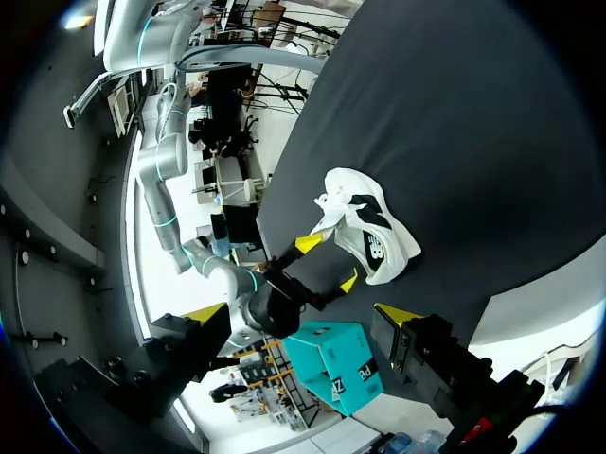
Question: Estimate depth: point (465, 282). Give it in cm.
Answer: Approximately 26 cm.

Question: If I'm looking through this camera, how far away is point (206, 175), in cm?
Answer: Approximately 331 cm.

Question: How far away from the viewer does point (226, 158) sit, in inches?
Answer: Approximately 157 in.

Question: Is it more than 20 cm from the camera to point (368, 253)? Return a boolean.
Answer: True

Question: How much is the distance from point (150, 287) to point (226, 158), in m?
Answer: Approximately 3.05 m.

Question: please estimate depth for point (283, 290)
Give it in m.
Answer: Approximately 0.31 m.

